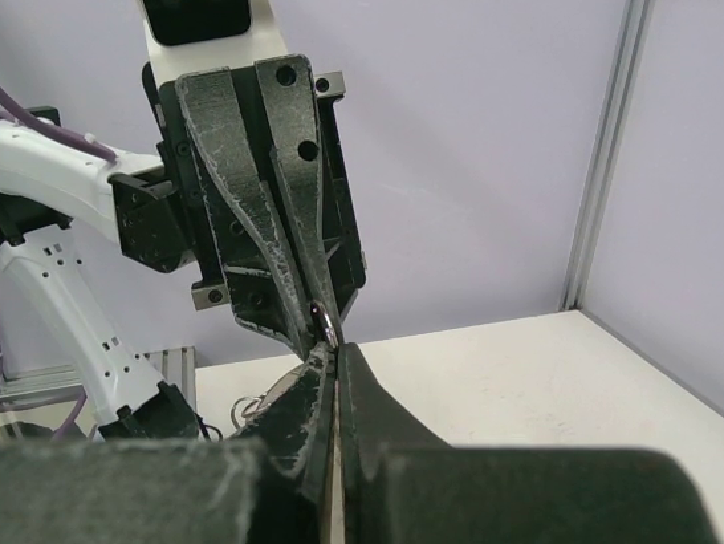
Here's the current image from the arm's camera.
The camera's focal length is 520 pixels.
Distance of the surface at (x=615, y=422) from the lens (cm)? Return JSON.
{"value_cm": 70.4}
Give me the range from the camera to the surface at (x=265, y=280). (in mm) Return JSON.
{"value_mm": 206}
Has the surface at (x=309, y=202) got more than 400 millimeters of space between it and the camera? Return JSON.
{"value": false}
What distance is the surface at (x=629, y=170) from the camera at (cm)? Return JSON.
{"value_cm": 87.3}
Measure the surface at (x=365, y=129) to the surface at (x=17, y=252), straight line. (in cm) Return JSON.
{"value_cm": 49.1}
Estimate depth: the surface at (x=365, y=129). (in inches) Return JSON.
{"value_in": 30.5}
